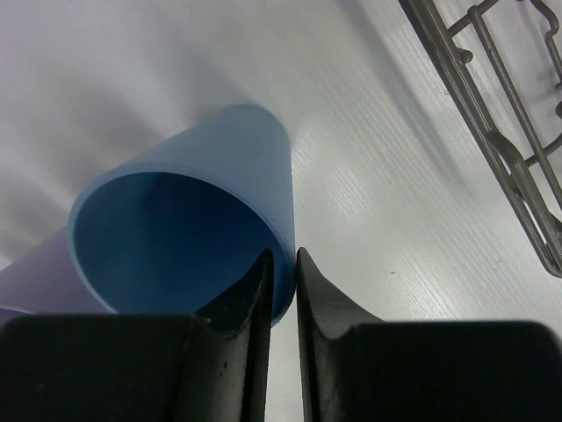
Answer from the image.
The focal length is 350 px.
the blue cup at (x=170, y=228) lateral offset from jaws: 6.1 cm to the left.
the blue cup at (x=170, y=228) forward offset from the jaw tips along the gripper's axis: 3.1 cm.
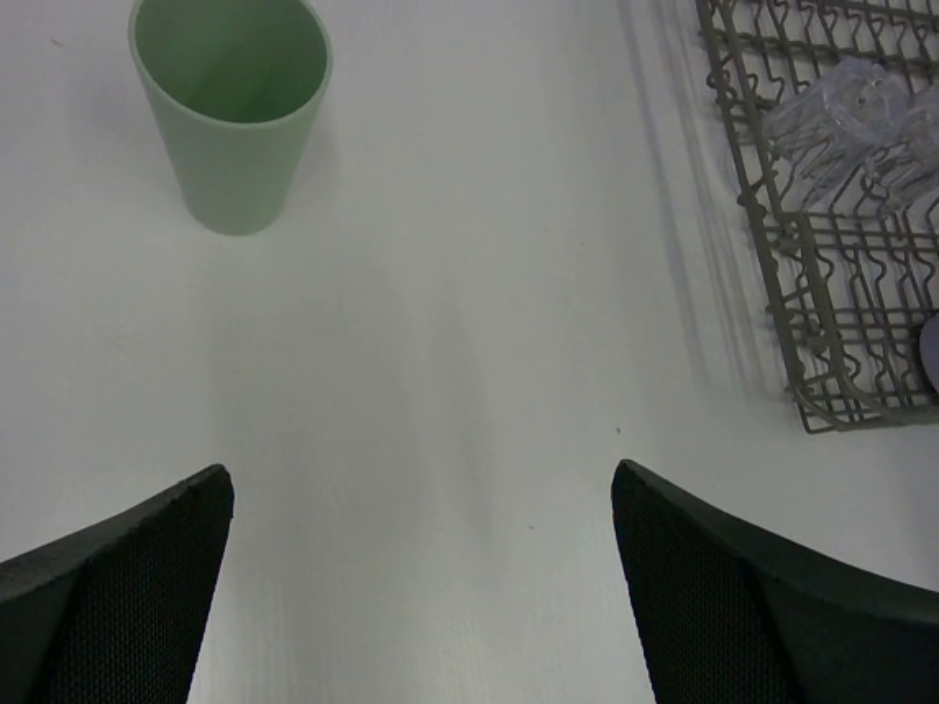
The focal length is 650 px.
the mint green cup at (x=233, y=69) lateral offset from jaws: 10.0 cm to the left.
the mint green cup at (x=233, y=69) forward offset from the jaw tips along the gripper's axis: 27.4 cm.
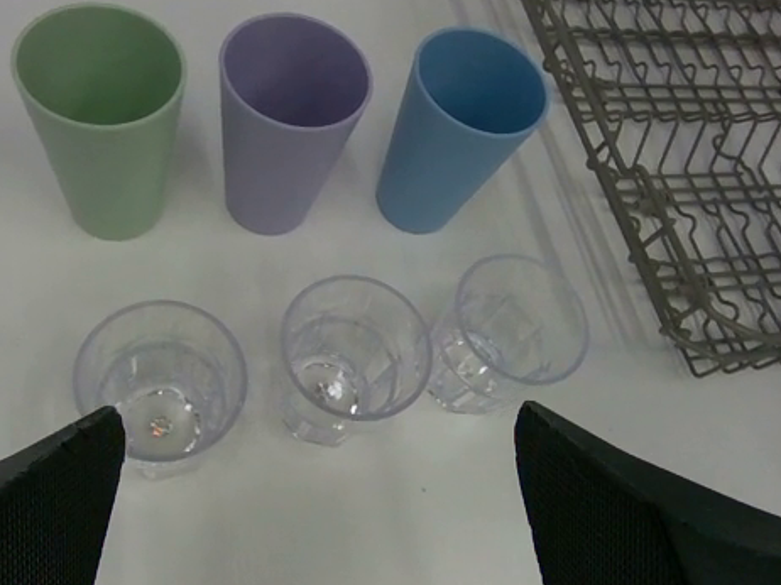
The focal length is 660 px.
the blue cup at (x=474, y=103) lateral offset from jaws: 10.7 cm to the right.
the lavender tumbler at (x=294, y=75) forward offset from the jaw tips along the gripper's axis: 31.0 cm.
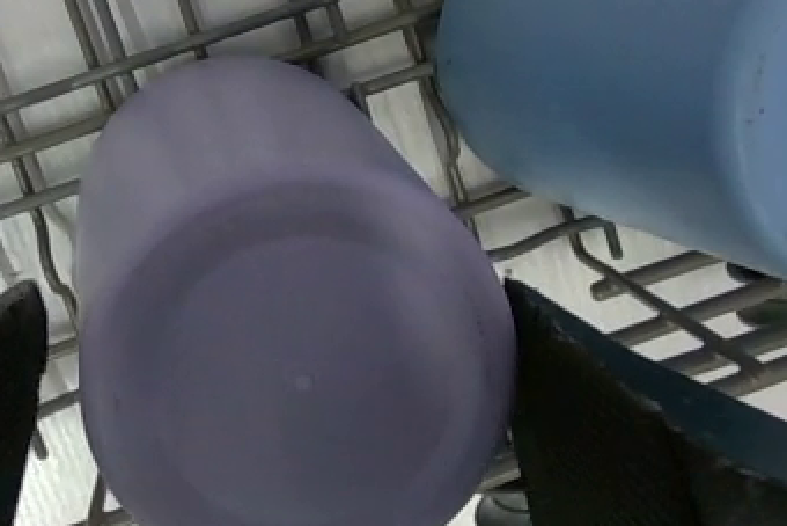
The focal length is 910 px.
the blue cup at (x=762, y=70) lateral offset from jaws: 6.6 cm to the right.
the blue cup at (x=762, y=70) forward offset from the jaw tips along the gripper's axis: 0.7 cm.
